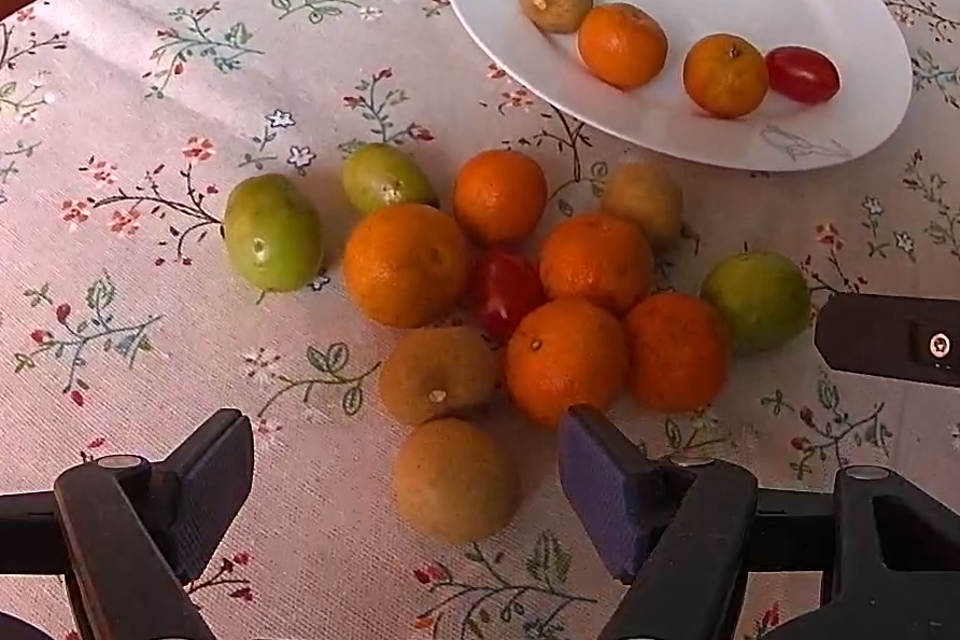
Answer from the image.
<question>Width of the brown fruit @ (457, 481) please. I need it in centimetres. No need to be exact. Return JSON.</question>
<answer>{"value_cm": 3}</answer>
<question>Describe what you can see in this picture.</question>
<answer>A gripper is over a floral tablecloth with a group of orange, green, brown and red fruits on it, and a white plate holding a few more sits at the top right.</answer>
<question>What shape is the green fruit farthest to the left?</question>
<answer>It is oval.</answer>
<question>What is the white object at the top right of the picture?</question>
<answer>It is a white plate with some fruit on it.</answer>
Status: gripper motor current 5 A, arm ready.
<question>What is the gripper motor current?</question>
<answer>5 A</answer>
